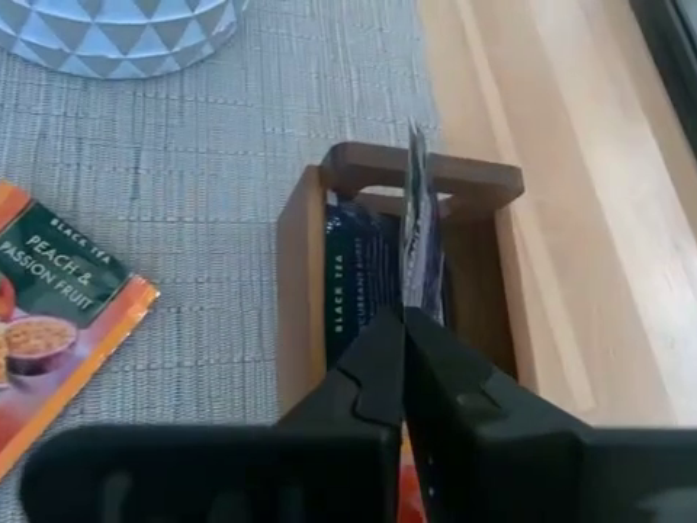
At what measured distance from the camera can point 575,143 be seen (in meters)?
0.27

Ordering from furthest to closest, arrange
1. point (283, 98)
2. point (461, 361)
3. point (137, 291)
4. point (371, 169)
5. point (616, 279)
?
point (616, 279) > point (283, 98) > point (137, 291) > point (371, 169) > point (461, 361)

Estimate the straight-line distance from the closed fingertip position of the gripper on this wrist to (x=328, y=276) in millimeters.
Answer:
40

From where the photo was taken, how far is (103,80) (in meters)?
0.19

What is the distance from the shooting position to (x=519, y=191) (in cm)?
16.4

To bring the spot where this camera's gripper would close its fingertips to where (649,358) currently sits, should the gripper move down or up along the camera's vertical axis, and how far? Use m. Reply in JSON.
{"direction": "down", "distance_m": 0.032}

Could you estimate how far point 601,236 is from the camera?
0.25 meters

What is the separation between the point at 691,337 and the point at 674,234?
61mm

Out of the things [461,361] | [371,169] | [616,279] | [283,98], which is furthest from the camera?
[616,279]

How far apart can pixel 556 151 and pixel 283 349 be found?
19.2 centimetres

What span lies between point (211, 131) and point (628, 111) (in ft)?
0.84

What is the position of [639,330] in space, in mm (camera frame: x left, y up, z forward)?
(-151, -36, 243)

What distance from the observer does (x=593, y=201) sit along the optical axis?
26.0cm

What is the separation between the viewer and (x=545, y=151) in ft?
0.85

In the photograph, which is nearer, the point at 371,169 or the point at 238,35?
the point at 371,169

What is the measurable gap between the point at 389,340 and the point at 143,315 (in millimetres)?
111

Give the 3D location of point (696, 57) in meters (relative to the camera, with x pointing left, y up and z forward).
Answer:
(-0.227, 0.133, 0.303)

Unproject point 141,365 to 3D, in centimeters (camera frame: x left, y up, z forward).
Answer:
(7.2, -3.6, 16.2)

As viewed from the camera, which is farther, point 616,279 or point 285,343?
point 616,279

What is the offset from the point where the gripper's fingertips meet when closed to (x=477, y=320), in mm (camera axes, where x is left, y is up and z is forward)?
(-35, -3, 57)

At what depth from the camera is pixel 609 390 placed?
0.740ft

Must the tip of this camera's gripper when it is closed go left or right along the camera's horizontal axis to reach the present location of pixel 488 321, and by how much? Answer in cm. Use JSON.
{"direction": "right", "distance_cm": 3.9}

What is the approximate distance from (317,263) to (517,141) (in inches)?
6.52

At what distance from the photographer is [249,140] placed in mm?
201

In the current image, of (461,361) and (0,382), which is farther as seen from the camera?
(0,382)

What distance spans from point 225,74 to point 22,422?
0.15 m

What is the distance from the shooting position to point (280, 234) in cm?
18.3
